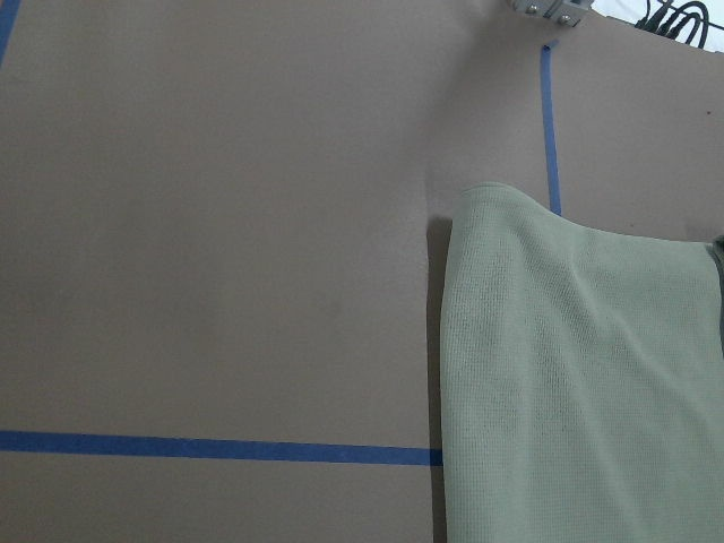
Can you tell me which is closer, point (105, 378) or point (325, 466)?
point (105, 378)

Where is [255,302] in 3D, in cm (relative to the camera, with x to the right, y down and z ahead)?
(-6.5, 1.7, 32.1)

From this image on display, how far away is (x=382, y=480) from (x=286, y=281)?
13.3cm

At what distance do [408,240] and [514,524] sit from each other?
0.629 feet

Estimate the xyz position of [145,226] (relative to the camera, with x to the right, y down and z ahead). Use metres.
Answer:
(-0.130, -0.029, 0.314)

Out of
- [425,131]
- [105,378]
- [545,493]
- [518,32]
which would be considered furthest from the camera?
[518,32]

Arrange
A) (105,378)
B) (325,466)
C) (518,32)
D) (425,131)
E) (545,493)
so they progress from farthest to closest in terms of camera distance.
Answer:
(518,32), (425,131), (545,493), (325,466), (105,378)

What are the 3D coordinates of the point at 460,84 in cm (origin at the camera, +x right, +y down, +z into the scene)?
(7.8, -15.2, 42.0)

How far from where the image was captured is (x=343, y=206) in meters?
0.357

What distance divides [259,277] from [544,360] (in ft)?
0.659

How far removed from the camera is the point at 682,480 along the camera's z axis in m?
0.372

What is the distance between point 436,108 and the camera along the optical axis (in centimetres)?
40.5

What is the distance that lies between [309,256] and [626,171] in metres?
0.291

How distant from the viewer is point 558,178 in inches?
16.62

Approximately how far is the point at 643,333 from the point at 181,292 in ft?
1.092

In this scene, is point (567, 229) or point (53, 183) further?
point (567, 229)

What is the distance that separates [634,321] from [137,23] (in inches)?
16.30

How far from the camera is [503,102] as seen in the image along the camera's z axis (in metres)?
0.428

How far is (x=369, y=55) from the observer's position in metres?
0.401

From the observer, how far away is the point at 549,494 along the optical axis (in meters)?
0.336

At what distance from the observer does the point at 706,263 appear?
440 mm

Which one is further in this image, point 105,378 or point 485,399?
point 485,399

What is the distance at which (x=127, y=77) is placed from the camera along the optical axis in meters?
0.339
